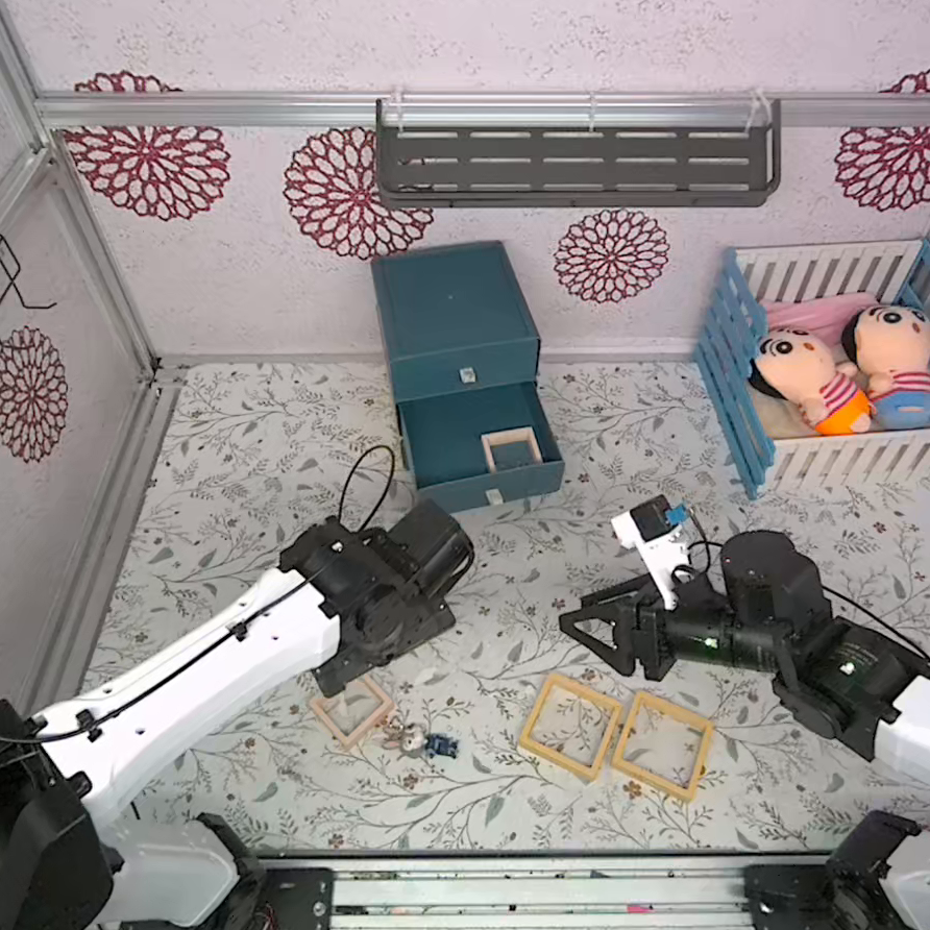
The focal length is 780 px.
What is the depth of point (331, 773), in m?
0.847
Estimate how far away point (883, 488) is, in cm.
108.4
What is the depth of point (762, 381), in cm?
104.9
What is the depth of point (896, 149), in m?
1.023
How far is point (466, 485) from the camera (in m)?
0.936
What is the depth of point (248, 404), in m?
1.185
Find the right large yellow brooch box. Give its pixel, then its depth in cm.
(659, 740), 86.3 cm
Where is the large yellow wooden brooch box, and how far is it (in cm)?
(573, 726), 87.5 cm
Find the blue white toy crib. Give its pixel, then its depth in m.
(836, 363), 1.080 m
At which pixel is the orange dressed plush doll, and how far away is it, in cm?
(829, 396), 104.3 cm
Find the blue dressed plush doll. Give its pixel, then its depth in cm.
(889, 344), 104.1 cm
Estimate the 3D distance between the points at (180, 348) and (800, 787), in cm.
107.7
